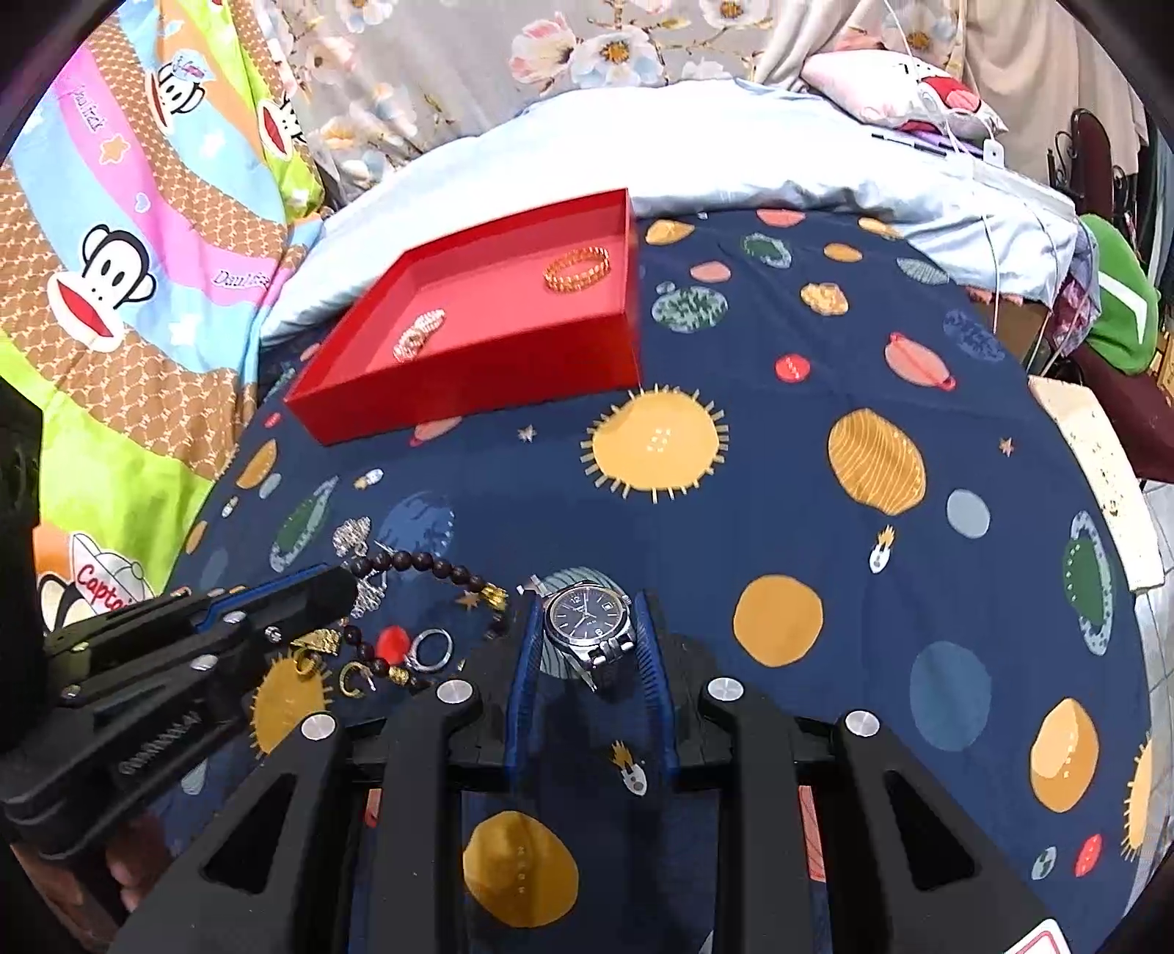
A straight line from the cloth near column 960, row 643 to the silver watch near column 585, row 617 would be 143 millimetres long.
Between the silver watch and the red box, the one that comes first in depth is the silver watch.
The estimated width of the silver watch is 26 millimetres.
